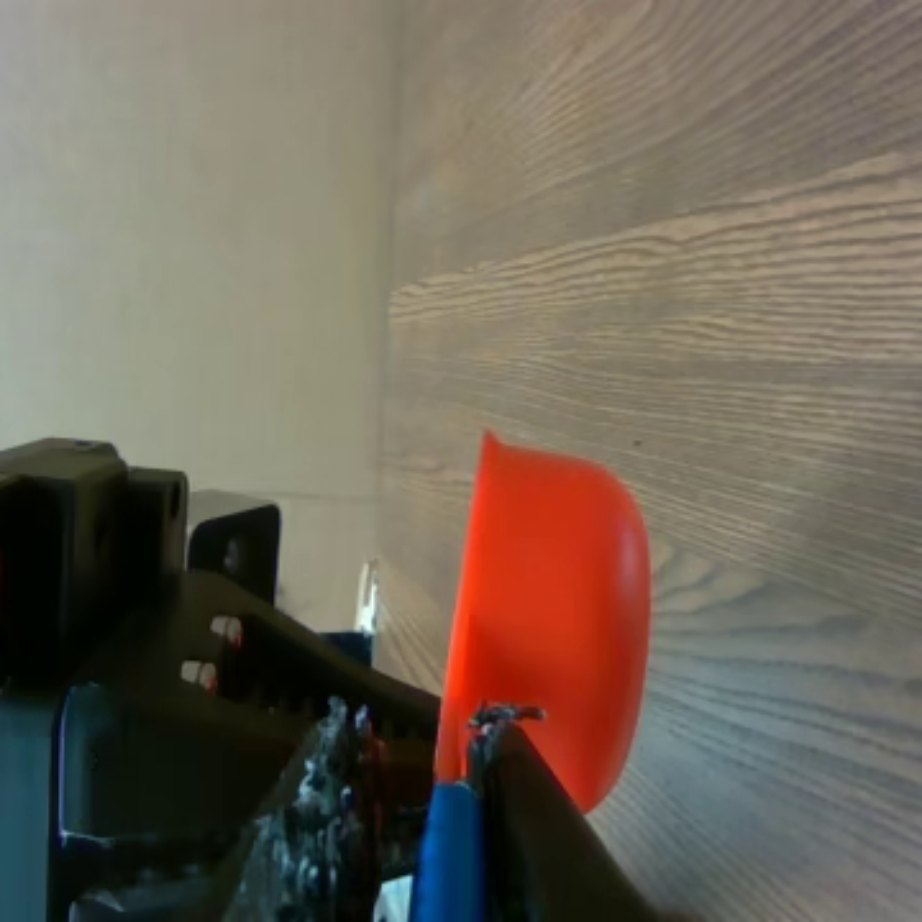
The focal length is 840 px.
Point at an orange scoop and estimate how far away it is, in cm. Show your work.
Pixel: (549, 644)
Opposite edges: (456, 609), (646, 637)
Apparent size = √((646 − 456)² + (637 − 609)²) = 192 px
Real size ≈ 2.9 cm
Depth = focal length × real size / apparent size = 840 × 2.9 / 192 = 12.7 cm
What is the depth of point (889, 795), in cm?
28.7
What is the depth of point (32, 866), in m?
0.113
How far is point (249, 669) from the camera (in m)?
0.150
